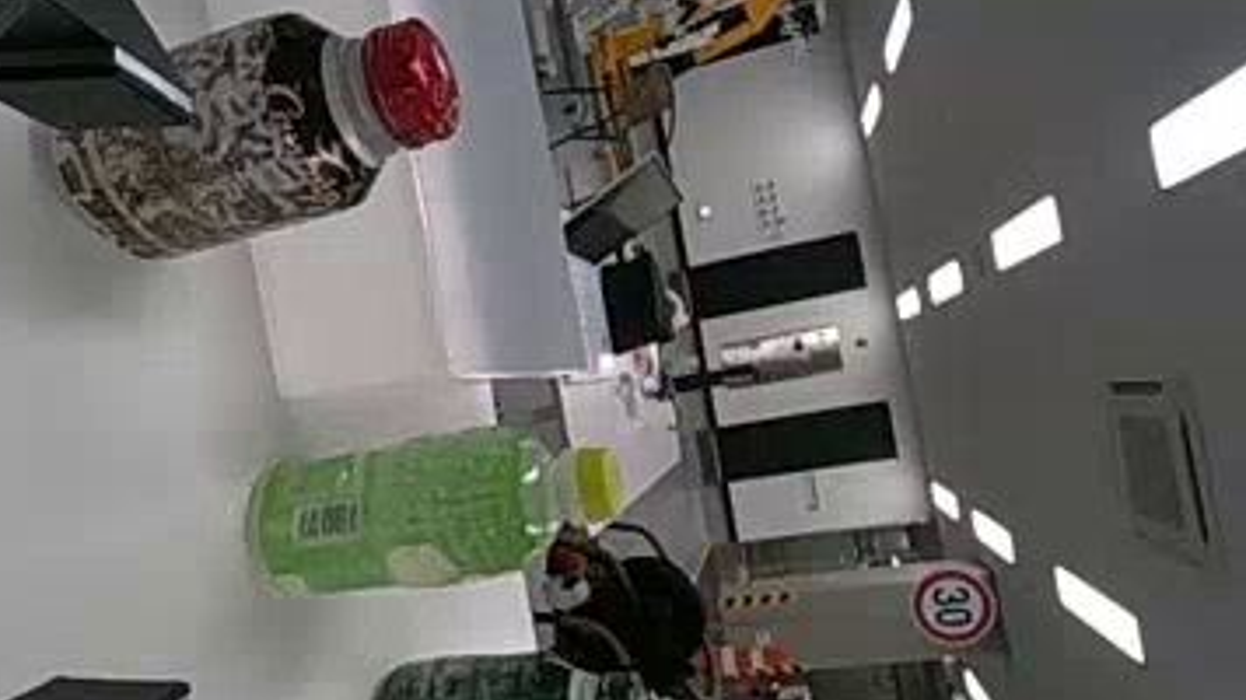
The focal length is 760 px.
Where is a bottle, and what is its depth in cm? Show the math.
Location: (316, 99)
Edges: (64, 184), (450, 70)
Size in pixels = √((450 - 64)² + (184 - 70)²) = 402 px
True size ≈ 13.0 cm
Distance = focal length × true size / size in pixels = 760 × 13.0 / 402 = 24.6 cm
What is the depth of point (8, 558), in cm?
21.5
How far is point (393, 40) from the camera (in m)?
0.229
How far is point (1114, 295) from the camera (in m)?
3.810
